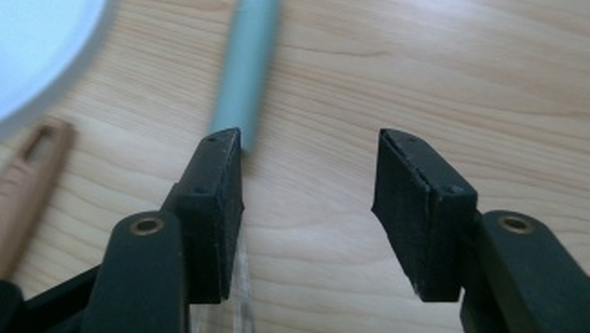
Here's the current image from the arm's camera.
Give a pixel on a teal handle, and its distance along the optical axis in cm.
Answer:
250,58, 19.2 centimetres
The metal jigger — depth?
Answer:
No metal jigger visible
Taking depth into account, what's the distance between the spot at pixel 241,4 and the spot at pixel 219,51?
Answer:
2.9 centimetres
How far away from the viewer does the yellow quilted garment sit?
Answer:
Not found
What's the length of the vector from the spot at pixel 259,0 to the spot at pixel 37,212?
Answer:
15.1 centimetres
